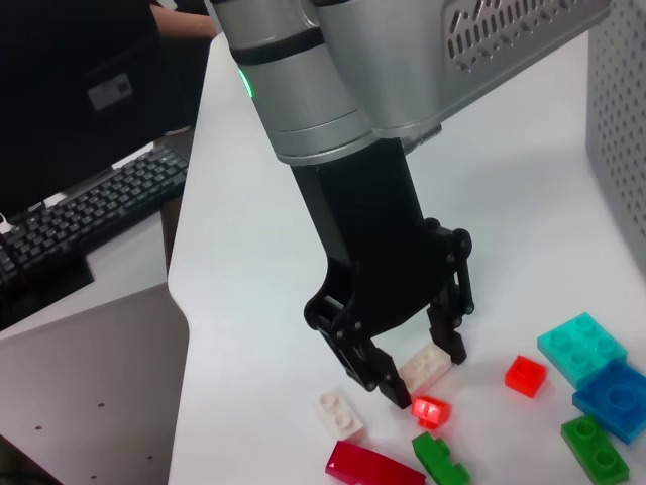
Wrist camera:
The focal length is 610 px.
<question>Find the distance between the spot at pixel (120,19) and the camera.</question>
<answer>around 70.0 centimetres</answer>
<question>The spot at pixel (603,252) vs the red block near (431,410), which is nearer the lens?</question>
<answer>the red block near (431,410)</answer>
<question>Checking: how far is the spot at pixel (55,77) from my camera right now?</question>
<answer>around 69.9 centimetres</answer>
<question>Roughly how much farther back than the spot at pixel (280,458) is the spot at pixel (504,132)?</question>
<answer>around 13.9 centimetres</answer>
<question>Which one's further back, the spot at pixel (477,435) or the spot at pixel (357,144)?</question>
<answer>the spot at pixel (477,435)</answer>
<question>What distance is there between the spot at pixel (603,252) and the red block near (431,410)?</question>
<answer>around 14.7 centimetres</answer>
